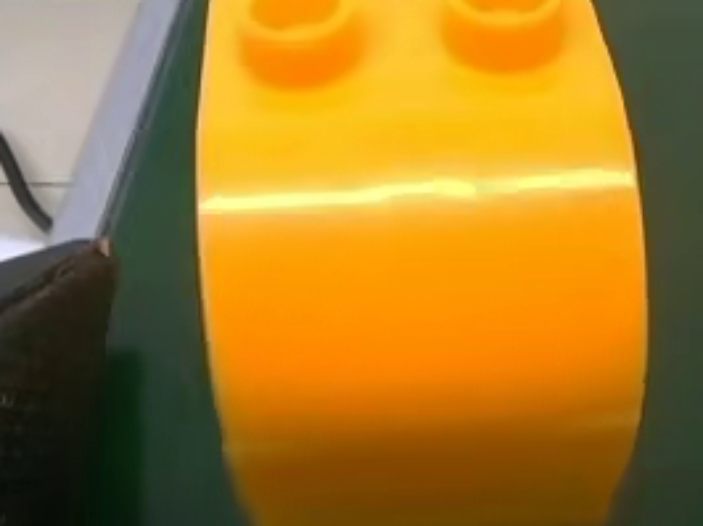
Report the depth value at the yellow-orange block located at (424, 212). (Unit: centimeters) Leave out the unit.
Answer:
7.4
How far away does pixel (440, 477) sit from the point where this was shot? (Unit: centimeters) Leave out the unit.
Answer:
8.2
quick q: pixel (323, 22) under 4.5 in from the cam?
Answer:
Yes
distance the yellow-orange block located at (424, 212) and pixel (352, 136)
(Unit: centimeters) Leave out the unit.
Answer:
0.8
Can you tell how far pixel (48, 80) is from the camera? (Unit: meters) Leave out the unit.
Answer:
0.246
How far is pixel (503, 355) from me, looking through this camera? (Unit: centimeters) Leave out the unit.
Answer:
7.5
